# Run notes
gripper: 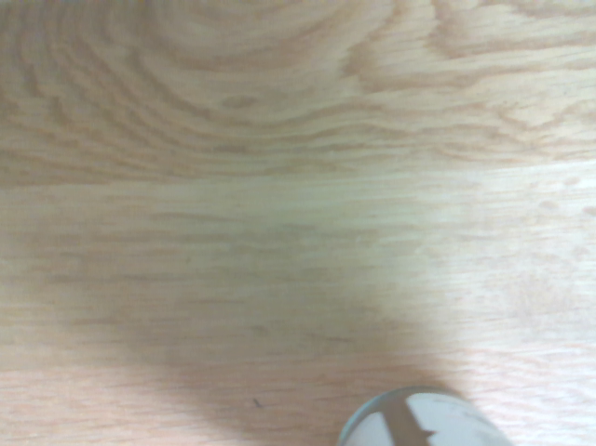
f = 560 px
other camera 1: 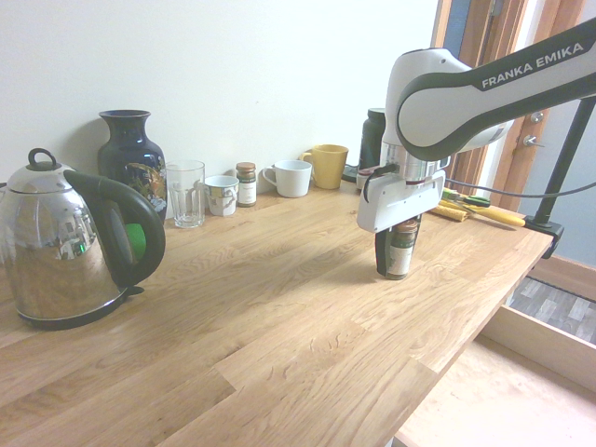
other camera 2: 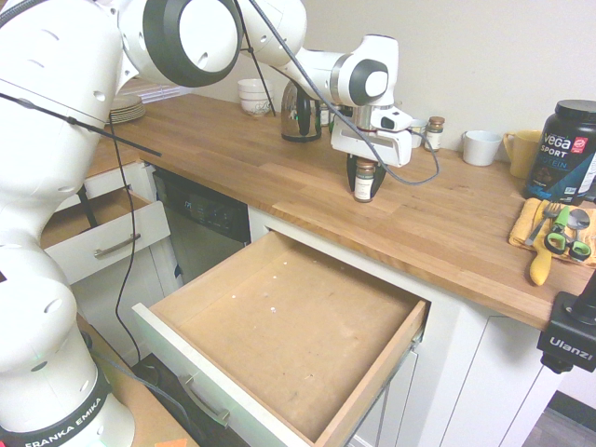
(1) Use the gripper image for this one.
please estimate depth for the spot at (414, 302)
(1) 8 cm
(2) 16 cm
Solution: (2) 16 cm
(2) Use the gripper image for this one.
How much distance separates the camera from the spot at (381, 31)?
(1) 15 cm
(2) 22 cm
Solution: (1) 15 cm
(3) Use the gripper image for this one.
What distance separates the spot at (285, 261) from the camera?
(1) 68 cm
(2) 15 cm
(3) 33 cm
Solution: (2) 15 cm
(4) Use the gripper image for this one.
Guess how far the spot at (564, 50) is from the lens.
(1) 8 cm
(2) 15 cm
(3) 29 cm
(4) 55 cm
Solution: (2) 15 cm
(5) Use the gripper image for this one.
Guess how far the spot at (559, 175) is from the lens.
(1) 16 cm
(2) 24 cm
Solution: (1) 16 cm
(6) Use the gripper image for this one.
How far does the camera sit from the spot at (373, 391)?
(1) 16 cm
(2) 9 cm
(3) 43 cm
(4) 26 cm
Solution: (1) 16 cm
